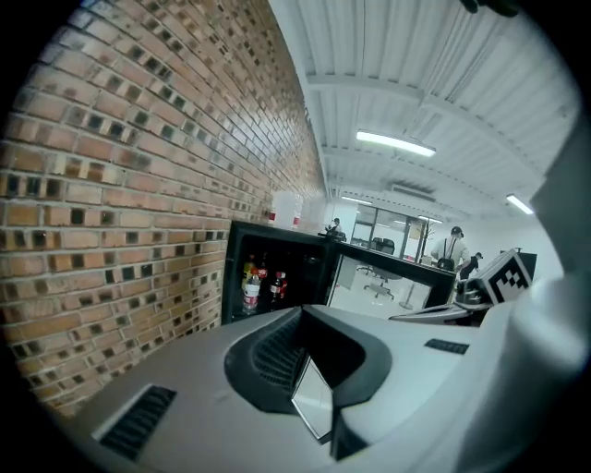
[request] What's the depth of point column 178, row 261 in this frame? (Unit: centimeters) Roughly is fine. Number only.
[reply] 48
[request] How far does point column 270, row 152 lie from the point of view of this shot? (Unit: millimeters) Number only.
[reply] 960
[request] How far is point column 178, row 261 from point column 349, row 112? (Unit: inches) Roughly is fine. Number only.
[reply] 102
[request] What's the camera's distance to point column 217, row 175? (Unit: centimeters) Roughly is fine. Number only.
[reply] 59
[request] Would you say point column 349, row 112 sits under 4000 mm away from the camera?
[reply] Yes
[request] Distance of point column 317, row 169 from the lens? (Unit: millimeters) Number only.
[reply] 2665
